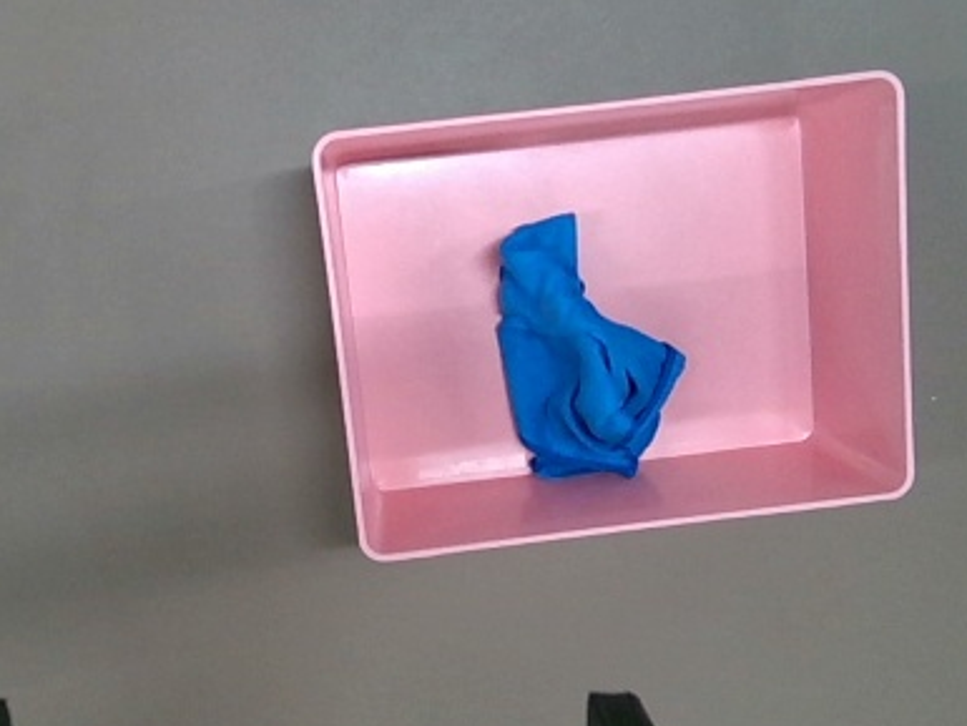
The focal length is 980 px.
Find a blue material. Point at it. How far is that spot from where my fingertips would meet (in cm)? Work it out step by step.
Where the fingertips would meet: pixel (301, 714), depth ≈ 16.4 cm
Blue material: pixel (591, 380), depth ≈ 56.2 cm
Forward = object depth − fingertip depth = 56.2 − 16.4 = 39.8 cm
Right of the fingertips ≈ 14.1 cm
Down from the fingertips ≈ -4.8 cm
Total distance = √(forward² + right² + down²) = √(39.8² + 14.1² + (-4.8)²) = 42.5 cm
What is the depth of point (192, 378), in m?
0.625
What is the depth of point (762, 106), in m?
0.581
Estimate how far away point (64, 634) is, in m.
0.651
